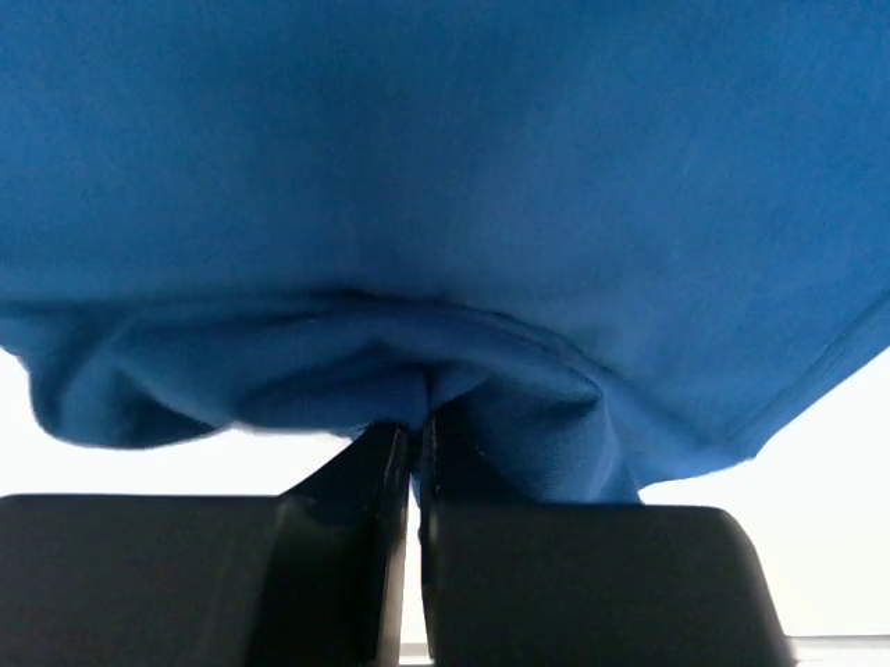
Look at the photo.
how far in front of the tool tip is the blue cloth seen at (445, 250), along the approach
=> 0.017 m
